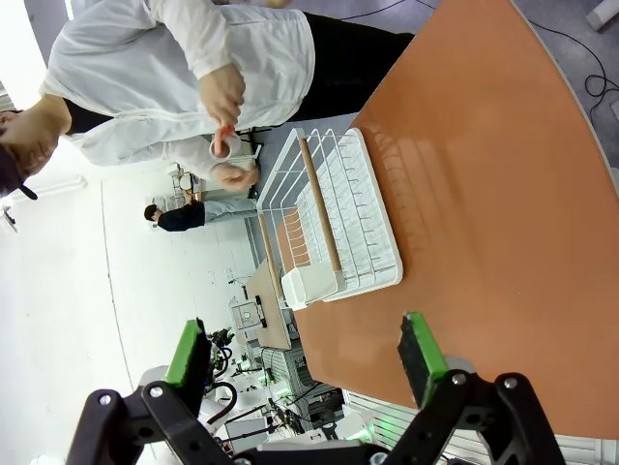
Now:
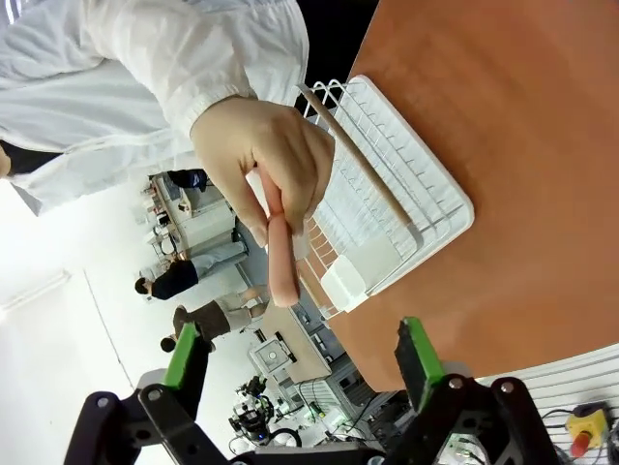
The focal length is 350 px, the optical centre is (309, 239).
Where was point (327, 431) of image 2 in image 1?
[270, 398]
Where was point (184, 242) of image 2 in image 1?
[202, 185]
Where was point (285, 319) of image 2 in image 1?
[268, 287]
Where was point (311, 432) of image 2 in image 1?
[257, 394]
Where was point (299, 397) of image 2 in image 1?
[260, 360]
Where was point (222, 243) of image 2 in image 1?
[238, 196]
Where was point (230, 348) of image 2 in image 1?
[216, 293]
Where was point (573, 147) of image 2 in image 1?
[483, 262]
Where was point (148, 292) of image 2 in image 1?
[155, 219]
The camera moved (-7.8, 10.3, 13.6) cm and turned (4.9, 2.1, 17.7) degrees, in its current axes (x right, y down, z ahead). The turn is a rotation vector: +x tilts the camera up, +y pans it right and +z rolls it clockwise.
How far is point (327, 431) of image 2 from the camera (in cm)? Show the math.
Same point in image 1: (270, 398)
Lens distortion: too large to triangulate
Estimated depth ~ 185.9 cm
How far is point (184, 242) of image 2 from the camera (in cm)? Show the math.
Same point in image 1: (202, 185)
Lens distortion: too large to triangulate
Estimated depth ~ 453.0 cm
